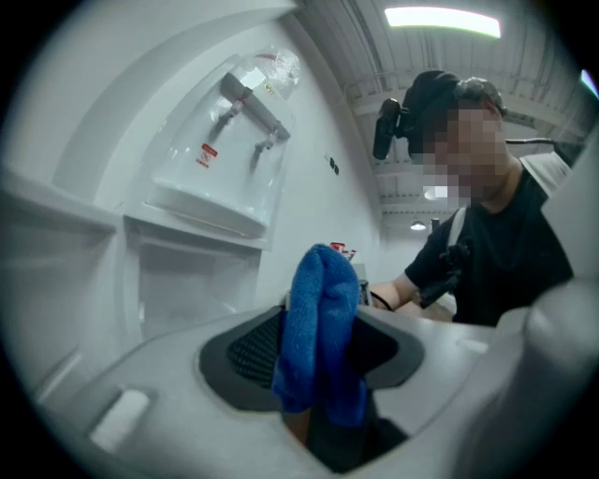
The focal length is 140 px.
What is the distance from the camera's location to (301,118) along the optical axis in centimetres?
87.9

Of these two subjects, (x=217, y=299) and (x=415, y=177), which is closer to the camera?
(x=217, y=299)

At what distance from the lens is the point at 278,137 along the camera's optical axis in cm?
36.4

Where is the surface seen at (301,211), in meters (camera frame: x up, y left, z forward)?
(0.186, 0.020, 0.976)

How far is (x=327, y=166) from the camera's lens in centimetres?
123.7

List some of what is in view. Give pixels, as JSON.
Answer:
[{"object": "cloth", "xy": [318, 327]}]

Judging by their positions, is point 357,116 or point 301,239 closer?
point 301,239

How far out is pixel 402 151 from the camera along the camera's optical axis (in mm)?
2307

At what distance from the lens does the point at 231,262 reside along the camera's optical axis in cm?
30.7

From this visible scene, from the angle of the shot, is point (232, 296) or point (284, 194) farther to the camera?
point (284, 194)

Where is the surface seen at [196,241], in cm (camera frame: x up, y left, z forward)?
(-0.7, 20.6, 22.9)

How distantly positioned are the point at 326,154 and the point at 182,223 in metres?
1.352

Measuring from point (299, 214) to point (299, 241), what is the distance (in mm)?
188

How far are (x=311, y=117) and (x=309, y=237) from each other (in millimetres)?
1012

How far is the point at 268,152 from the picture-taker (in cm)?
34.8

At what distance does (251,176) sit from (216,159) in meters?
0.092

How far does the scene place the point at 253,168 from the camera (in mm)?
317

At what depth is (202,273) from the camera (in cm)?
25.0
